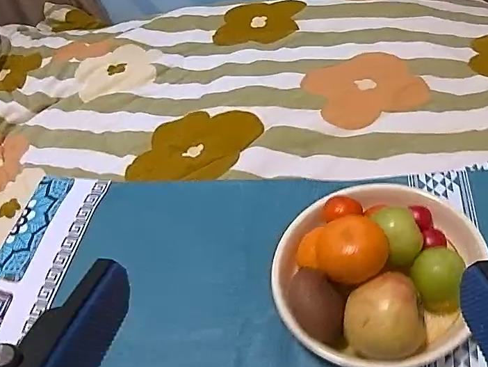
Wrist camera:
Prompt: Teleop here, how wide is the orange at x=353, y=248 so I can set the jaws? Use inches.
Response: 2.2 in

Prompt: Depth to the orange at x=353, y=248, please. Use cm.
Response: 32.0 cm

